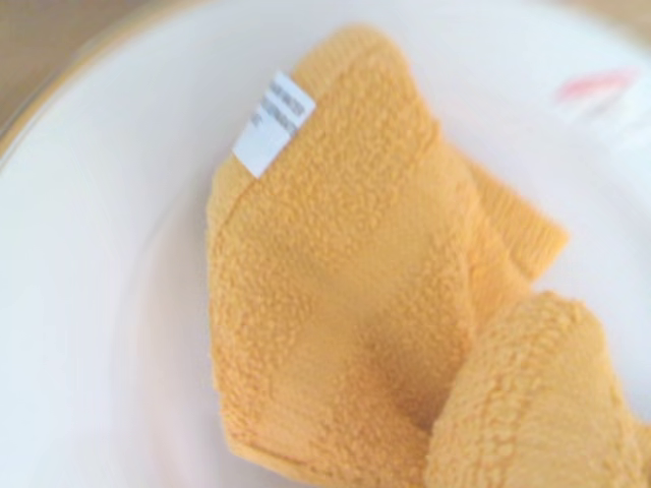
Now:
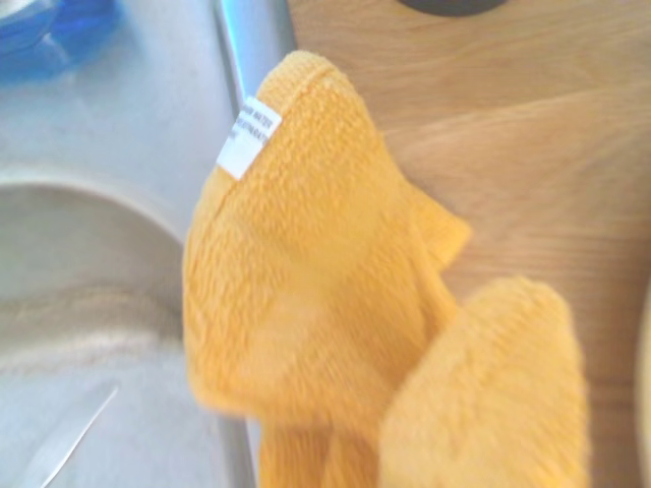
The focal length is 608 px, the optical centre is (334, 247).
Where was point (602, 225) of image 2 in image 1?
out of view
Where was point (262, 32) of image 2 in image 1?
out of view
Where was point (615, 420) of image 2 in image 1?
out of view
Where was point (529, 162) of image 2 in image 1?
out of view
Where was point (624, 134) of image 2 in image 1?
out of view
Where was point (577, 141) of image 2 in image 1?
out of view
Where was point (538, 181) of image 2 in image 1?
out of view
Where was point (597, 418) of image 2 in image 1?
out of view
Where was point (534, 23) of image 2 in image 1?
out of view
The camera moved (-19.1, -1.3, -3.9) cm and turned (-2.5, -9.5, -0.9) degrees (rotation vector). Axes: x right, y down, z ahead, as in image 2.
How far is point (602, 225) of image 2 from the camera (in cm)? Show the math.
Match in image 1: out of view, so can't triangulate
Estimated depth ≈ 22.8 cm
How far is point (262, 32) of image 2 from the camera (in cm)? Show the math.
Match in image 1: out of view, so can't triangulate
Estimated depth ≈ 24.2 cm
